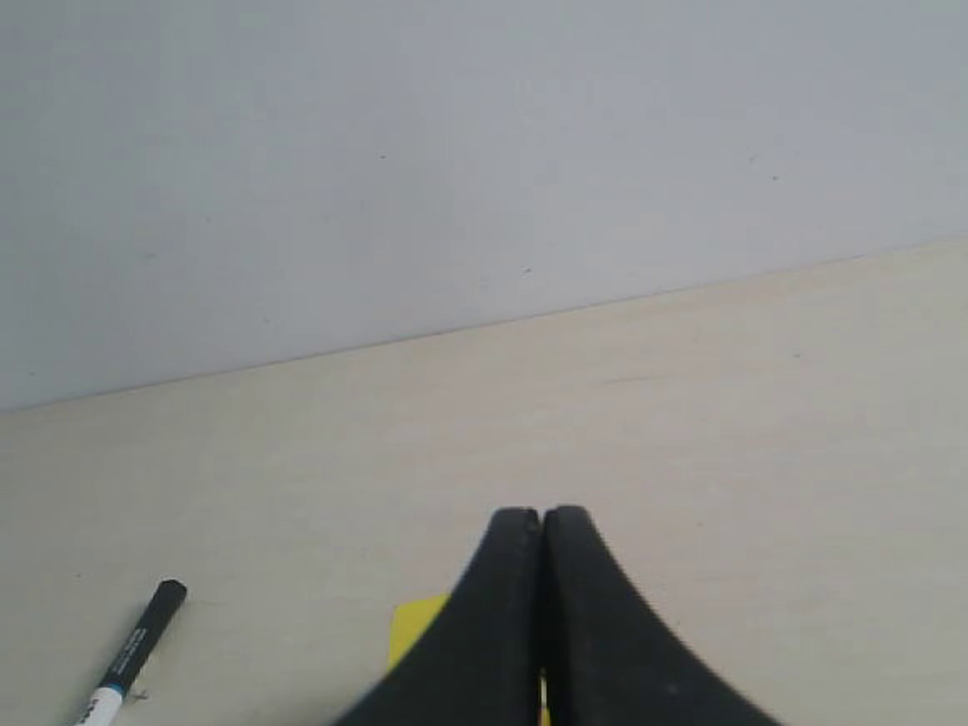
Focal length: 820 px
Query: Can you see if the marker near column 117, row 678 is left of the fingertips?
Result: Yes.
Query: Determine if the end effector, advanced 4in along its pointing direction, would still be short of the marker near column 117, row 678.
Result: Yes.
